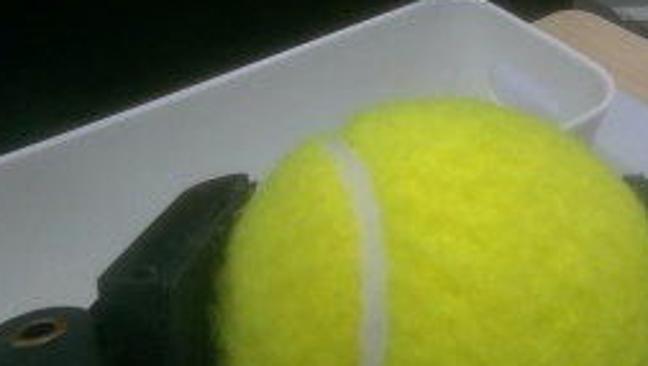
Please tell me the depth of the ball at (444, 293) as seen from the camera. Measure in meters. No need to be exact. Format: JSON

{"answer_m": 0.05}

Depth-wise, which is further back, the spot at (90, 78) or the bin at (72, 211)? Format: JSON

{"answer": "spot at (90, 78)"}

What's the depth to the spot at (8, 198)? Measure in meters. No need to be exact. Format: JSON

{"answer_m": 0.20}

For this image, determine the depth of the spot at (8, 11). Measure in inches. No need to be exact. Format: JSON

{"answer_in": 37}

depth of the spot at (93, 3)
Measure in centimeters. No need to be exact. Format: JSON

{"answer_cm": 100}

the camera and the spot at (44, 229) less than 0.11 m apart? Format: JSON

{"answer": false}

